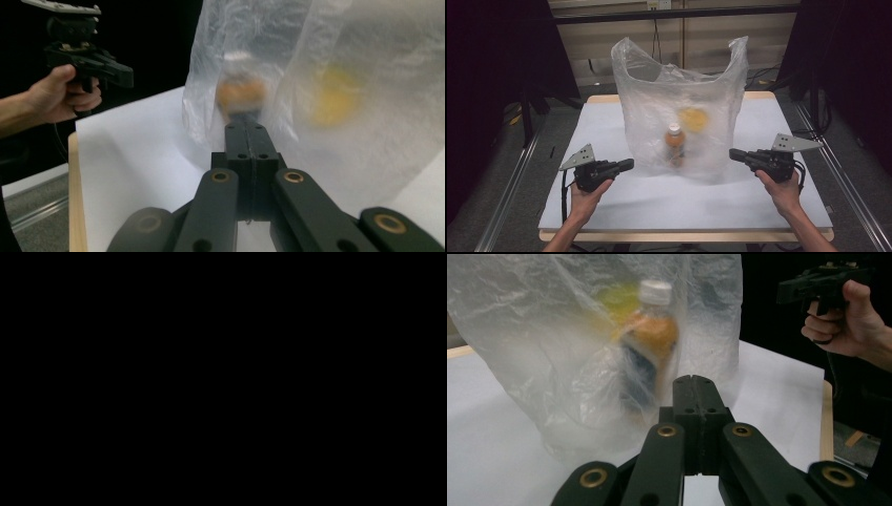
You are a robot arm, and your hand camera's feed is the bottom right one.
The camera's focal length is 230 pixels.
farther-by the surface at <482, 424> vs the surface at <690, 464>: 16.9 cm
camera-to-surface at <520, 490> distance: 20.0 cm
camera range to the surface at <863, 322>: 30.8 cm
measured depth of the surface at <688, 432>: 8.1 cm
